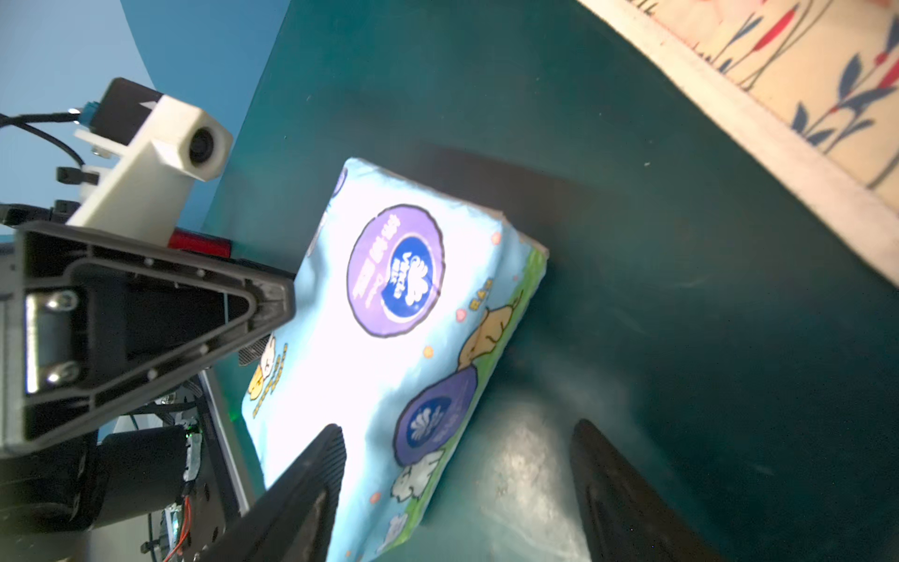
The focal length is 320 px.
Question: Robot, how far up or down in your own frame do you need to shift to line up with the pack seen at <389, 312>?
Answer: Nudge it 26 millimeters up.

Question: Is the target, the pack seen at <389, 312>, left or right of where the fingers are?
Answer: The answer is left.

